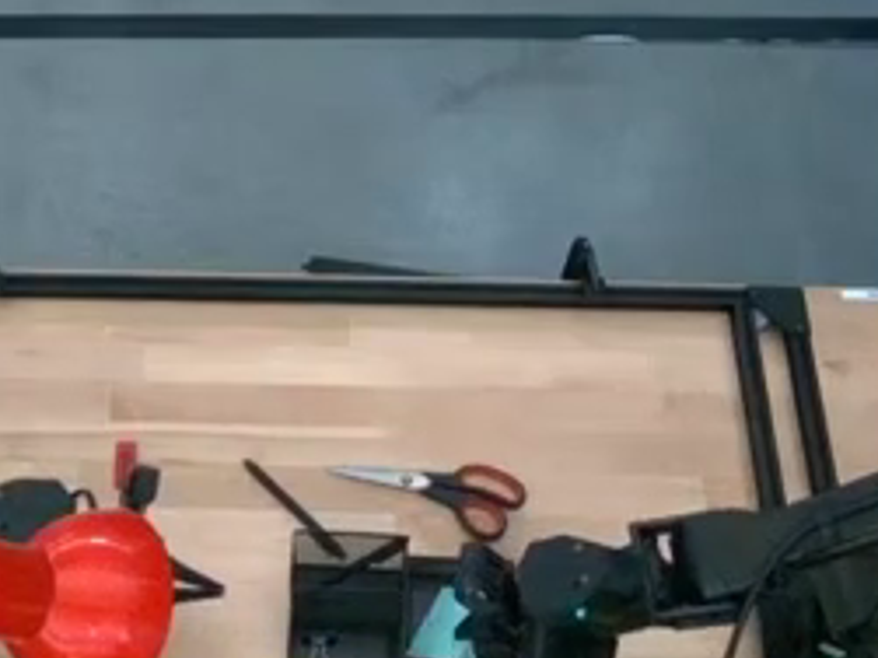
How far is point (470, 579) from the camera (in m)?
0.88
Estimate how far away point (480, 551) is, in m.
0.89
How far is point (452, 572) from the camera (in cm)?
89.8
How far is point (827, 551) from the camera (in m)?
0.76
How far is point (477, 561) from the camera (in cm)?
88.9
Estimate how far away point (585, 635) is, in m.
0.89
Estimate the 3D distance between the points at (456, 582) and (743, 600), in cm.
21.4
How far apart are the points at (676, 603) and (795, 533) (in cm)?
11.6
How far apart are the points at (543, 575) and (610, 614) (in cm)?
5.9
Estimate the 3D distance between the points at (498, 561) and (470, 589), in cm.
4.3
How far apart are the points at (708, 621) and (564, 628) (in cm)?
11.7
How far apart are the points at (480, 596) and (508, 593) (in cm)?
4.1
